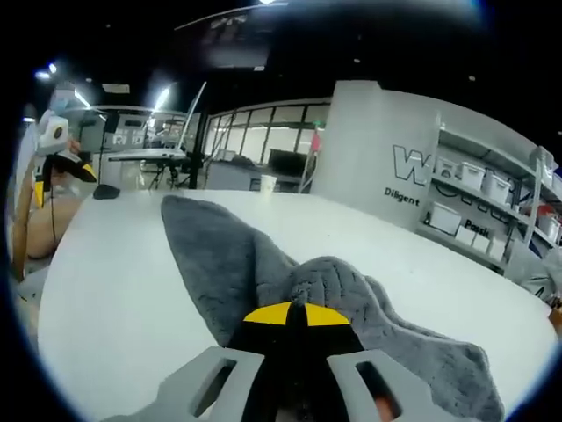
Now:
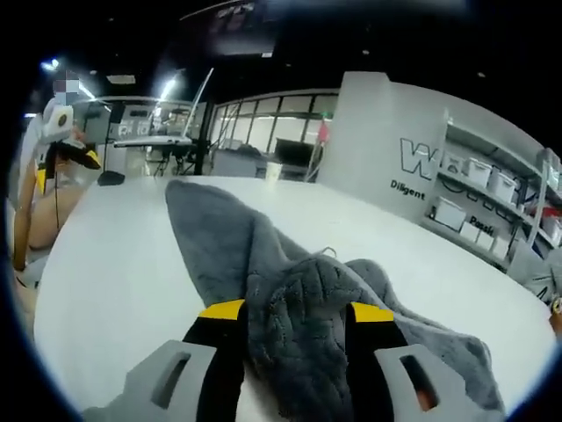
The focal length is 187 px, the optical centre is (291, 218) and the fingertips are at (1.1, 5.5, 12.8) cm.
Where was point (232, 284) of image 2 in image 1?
[233, 304]
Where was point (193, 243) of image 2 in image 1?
[191, 262]
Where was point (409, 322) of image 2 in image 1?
[408, 333]
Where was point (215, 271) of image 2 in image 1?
[215, 291]
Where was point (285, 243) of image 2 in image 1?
[287, 258]
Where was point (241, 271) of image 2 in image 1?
[242, 290]
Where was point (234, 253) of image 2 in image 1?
[233, 273]
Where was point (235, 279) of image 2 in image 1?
[236, 298]
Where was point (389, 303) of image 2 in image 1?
[389, 315]
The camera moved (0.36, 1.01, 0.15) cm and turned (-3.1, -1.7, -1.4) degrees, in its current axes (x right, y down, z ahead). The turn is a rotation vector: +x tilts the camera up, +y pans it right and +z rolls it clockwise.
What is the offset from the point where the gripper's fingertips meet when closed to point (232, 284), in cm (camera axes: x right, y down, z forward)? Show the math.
In image 1: (233, 304)
Lens distortion: too large to triangulate
Estimated depth ~ 17.6 cm
Right of the camera ~ -6.0 cm
Down from the camera ~ 6.7 cm
Offset = (right, down, depth) - fingertips = (-6.0, 6.7, 17.6) - (1.1, 5.5, 12.8) = (-7.1, 1.2, 4.8) cm
Between the fingers? no
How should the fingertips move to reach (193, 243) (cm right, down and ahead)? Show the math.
In image 1: (191, 262)
Lens distortion: too large to triangulate
Estimated depth ~ 22.0 cm
Right of the camera ~ -12.8 cm
Down from the camera ~ 3.3 cm
Offset = (right, down, depth) - fingertips = (-12.8, 3.3, 22.0) - (1.1, 5.5, 12.8) = (-13.9, -2.2, 9.2) cm
Between the fingers? no
